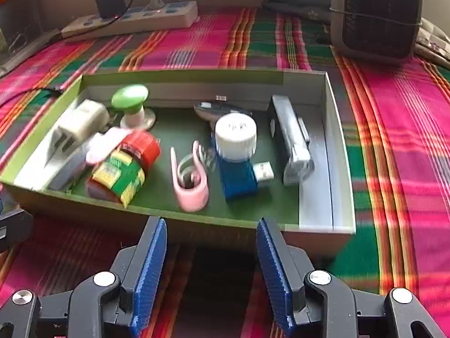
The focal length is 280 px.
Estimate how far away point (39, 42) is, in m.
0.522
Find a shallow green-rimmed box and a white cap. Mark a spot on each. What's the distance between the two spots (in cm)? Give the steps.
Shallow green-rimmed box: at (313, 213), depth ≈ 17.2 cm
White cap: at (234, 130), depth ≈ 18.2 cm
Gap across the image ≈ 7.5 cm
Depth gap = 18.2 − 17.2 = 1.0 cm
Distance = √(gap across the image² + depth gap²) = √(7.5² + 1.0²) = 7.6 cm
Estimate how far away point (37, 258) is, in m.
0.165
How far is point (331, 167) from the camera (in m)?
0.187
